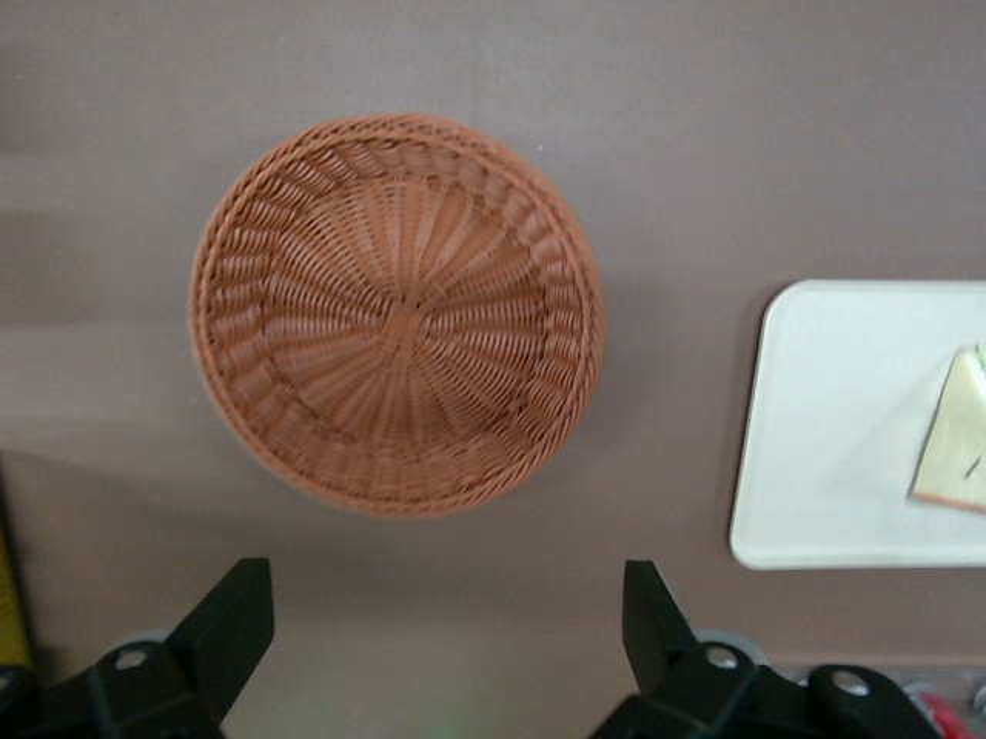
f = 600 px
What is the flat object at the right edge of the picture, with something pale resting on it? It is a white rectangular tray or board with rounded corners.
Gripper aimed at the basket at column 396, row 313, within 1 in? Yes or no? no
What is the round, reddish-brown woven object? It is a shallow wicker basket.
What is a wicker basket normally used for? It is normally used for holding or serving things such as bread or fruit.
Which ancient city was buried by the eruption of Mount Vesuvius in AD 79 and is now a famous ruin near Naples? Pompeii
